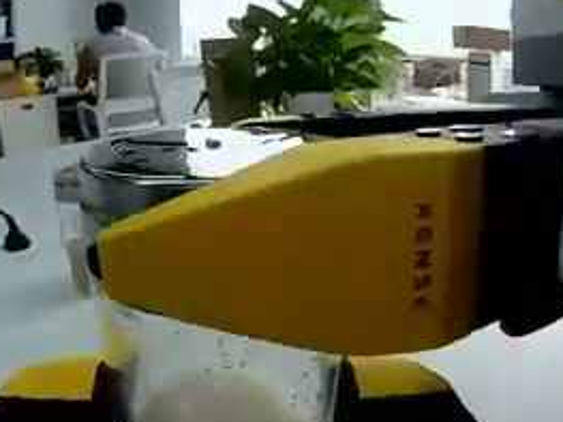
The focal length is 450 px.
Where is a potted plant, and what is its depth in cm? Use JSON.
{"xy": [311, 54], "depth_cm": 87.6}
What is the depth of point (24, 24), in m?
4.70
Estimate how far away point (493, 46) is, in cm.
148.3
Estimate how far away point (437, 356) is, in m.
0.31
